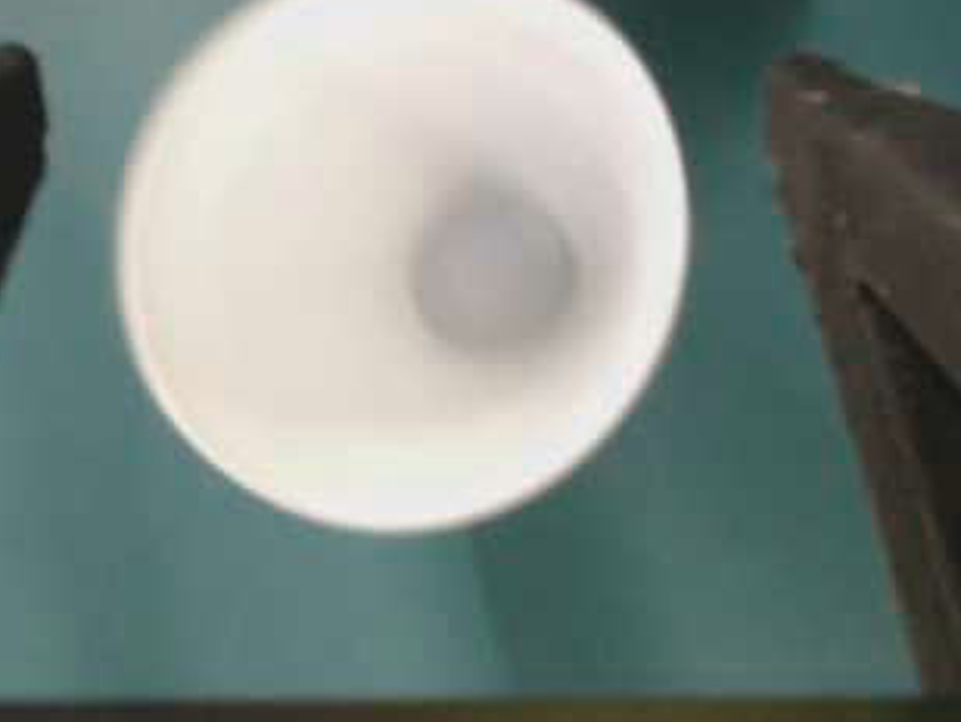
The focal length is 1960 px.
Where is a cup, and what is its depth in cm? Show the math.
Location: (405, 188)
Opposite edges: (119, 241), (685, 241)
Size in the image = 685 - 119 = 566 px
Actual size ≈ 9.1 cm
Distance = focal length × actual size / size in the image = 1960 × 9.1 / 566 = 31.5 cm
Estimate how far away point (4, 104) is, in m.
0.12
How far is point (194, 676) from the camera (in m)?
0.34
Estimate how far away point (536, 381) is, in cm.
31.7
